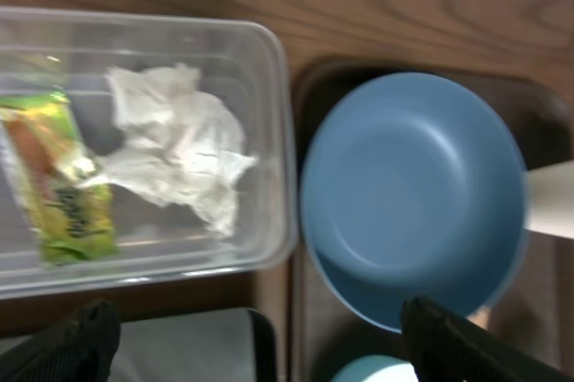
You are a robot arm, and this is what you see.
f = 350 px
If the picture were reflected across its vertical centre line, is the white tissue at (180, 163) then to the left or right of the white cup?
right
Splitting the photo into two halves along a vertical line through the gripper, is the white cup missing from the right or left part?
left
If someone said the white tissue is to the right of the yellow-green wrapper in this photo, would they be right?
yes
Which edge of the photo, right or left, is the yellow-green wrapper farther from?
right
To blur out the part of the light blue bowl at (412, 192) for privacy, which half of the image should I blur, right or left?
right
